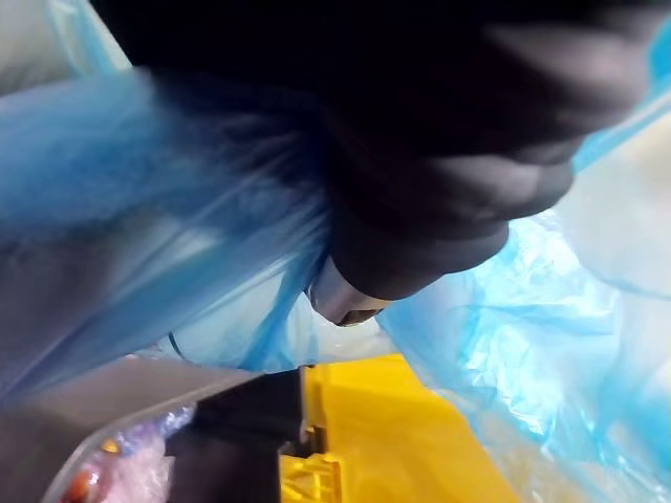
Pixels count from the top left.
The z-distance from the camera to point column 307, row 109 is 8 centimeters.
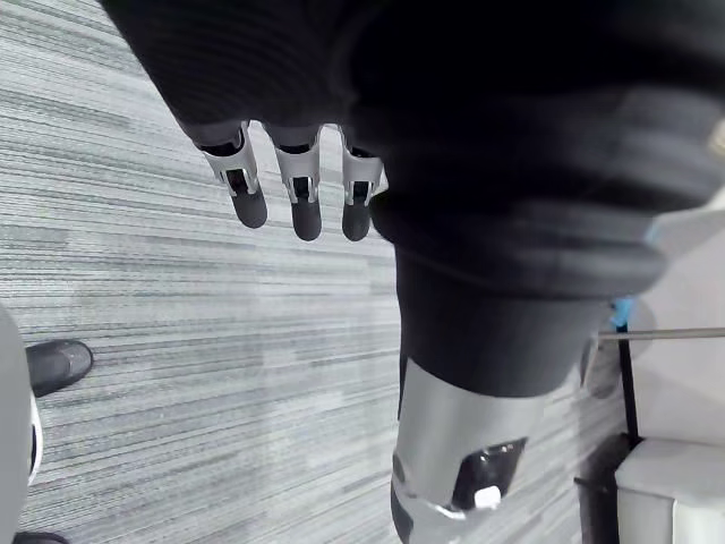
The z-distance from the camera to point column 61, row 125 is 48 centimeters.
